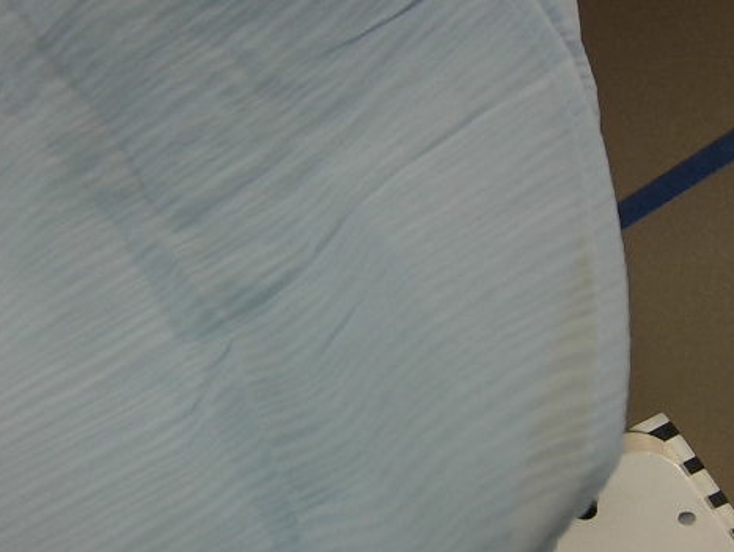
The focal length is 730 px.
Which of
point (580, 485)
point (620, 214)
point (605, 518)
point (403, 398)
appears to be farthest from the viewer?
point (605, 518)

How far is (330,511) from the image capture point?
217mm

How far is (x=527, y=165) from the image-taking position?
220mm

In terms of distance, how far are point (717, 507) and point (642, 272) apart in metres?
0.10

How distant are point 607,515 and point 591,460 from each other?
14.1 centimetres

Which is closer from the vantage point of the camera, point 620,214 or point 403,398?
point 403,398

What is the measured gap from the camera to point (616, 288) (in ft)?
0.63

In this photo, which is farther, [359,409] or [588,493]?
[359,409]

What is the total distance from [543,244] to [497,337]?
3.1 centimetres

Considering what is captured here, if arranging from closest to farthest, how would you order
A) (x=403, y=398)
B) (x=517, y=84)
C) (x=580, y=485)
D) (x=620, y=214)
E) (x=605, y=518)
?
(x=580, y=485) < (x=403, y=398) < (x=517, y=84) < (x=620, y=214) < (x=605, y=518)

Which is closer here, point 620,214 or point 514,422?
point 514,422

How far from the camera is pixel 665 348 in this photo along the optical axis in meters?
0.28

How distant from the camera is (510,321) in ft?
0.65

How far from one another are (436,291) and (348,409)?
1.80 inches

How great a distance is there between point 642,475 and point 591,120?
147 millimetres

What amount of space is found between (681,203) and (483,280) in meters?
0.10

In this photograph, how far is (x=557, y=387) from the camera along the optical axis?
17.8cm

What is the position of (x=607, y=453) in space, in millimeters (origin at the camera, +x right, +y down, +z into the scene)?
(56, 41, 167)

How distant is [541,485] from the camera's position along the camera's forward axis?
0.537ft

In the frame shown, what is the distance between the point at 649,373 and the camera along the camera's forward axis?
282mm

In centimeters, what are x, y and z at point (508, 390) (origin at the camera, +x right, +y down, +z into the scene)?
(3.6, 2.9, 18.5)

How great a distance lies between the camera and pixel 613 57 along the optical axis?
0.25 metres

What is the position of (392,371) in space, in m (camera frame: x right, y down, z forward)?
(0.007, 0.028, 0.215)
